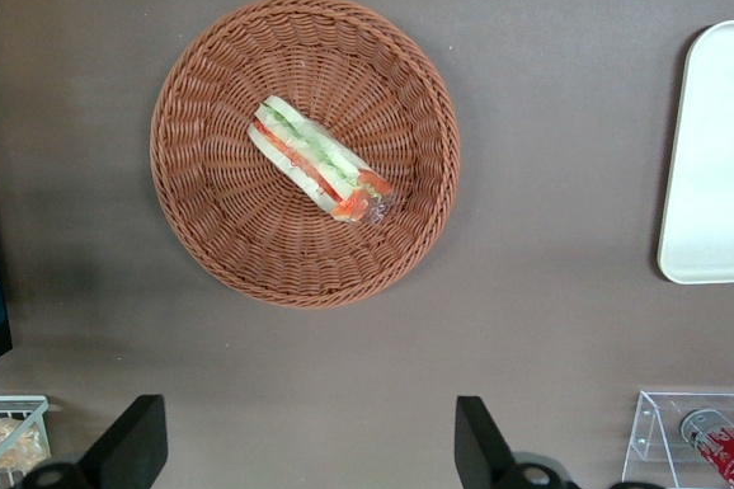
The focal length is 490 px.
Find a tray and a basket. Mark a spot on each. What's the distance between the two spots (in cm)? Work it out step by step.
Tray: at (707, 229), depth ≈ 52.0 cm
Basket: at (324, 53), depth ≈ 48.0 cm
Offset across the image ≈ 43.9 cm
Depth offset = 52.0 − 48.0 = 4.0 cm
Straight-line distance = √(offset across the image² + depth offset²) = √(43.9² + 4.0²) = 44.1 cm
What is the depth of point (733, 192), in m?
0.508
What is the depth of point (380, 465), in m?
0.626
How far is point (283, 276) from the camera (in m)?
0.525
